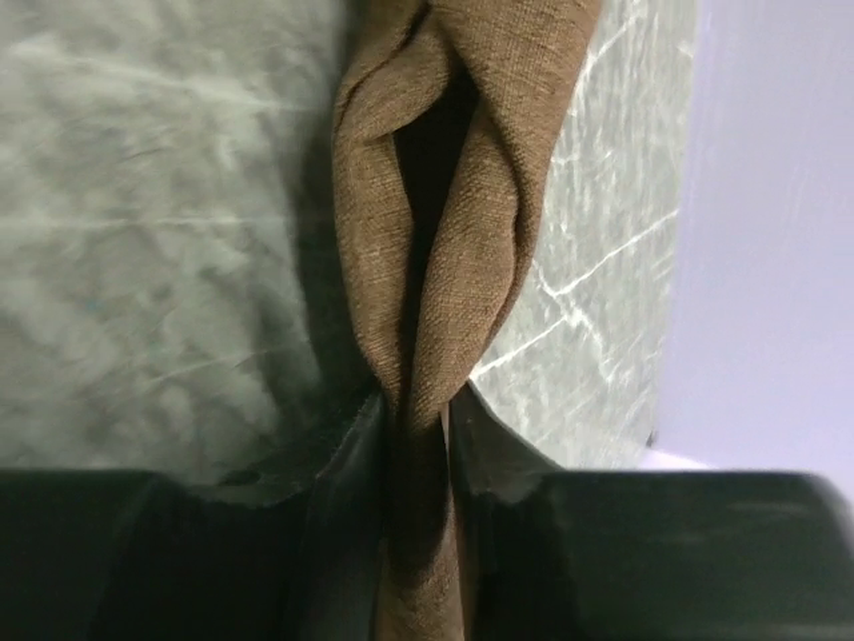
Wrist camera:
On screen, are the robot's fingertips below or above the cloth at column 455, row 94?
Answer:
below
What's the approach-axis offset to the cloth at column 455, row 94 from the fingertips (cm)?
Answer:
4.3 cm
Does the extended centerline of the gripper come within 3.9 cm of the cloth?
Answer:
nope
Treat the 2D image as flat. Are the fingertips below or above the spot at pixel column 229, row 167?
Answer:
below
